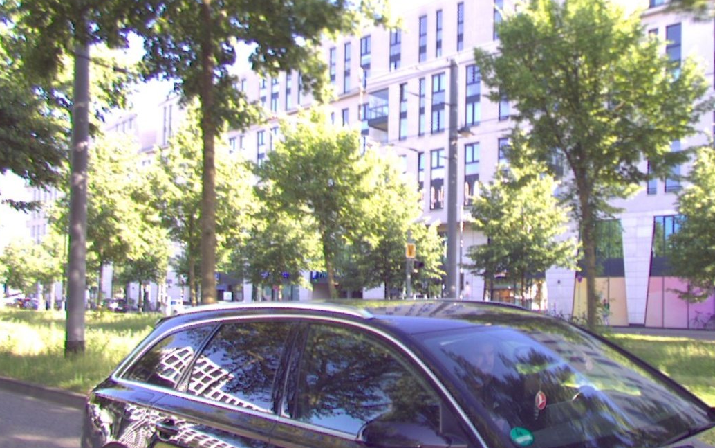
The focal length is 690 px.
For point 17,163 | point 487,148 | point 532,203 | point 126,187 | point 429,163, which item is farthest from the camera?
point 429,163

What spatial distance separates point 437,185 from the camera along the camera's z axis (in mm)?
52554

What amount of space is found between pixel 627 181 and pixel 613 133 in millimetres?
1766

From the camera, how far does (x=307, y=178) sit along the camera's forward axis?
24.4 metres

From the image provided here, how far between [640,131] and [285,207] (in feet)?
45.3

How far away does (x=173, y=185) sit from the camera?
31.8 metres

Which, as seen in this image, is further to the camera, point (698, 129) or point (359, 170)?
point (359, 170)

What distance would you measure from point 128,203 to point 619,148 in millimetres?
28363

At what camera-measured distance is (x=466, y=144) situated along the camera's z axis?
5097cm

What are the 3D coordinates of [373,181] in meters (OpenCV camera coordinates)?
(0.73, -1.58, 27.03)

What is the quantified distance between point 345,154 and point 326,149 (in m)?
1.03

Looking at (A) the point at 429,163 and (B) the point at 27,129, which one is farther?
(A) the point at 429,163

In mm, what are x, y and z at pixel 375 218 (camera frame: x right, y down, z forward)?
(750, -176, 25586)

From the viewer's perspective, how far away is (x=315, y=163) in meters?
23.9

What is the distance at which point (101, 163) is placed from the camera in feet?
127

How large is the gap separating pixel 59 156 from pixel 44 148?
36 centimetres

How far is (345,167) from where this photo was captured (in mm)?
24909

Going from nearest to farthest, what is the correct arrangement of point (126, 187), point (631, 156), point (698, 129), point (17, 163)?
point (17, 163) → point (698, 129) → point (631, 156) → point (126, 187)

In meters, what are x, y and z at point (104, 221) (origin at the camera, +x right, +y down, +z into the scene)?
(-12.60, -0.06, 36.72)

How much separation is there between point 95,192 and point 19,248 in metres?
49.4

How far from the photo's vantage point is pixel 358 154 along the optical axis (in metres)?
25.1

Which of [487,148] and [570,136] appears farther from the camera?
[487,148]

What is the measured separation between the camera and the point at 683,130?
16.9m
